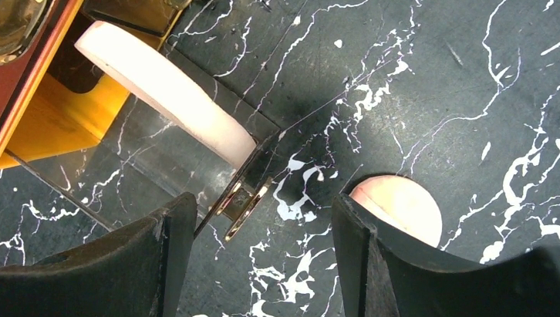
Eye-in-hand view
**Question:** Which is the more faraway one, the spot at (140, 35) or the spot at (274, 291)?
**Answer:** spot at (274, 291)

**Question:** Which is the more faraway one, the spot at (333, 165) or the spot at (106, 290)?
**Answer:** spot at (333, 165)

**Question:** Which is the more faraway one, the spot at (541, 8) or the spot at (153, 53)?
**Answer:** spot at (541, 8)

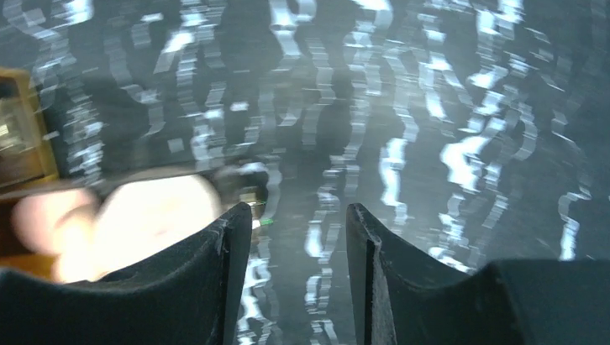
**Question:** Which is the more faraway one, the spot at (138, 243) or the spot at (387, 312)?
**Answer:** spot at (138, 243)

